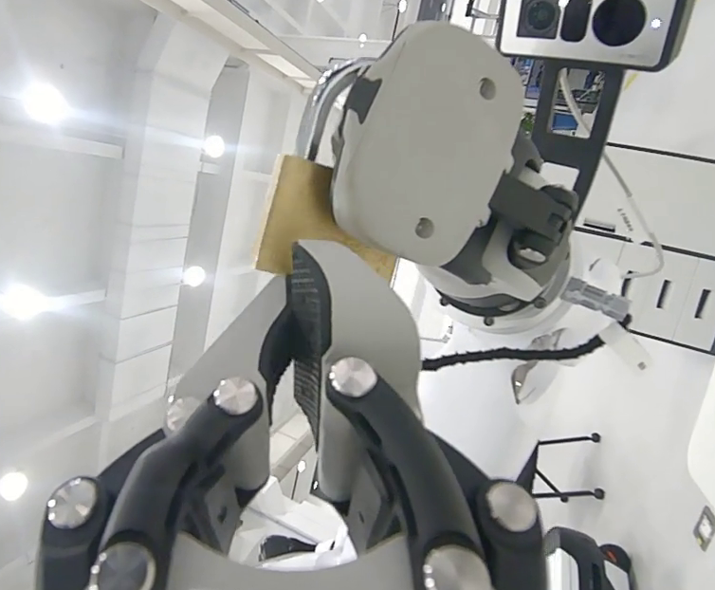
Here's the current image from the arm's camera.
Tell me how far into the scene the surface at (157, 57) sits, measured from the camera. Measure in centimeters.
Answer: The camera is 320.0 centimeters from the surface at (157, 57).
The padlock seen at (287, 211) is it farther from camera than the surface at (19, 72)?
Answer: nope
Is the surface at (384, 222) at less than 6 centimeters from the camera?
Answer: nope
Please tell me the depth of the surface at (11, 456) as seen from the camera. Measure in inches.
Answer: 125.6 inches or so.
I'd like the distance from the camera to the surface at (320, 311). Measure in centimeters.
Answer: Close to 11.1 centimeters.
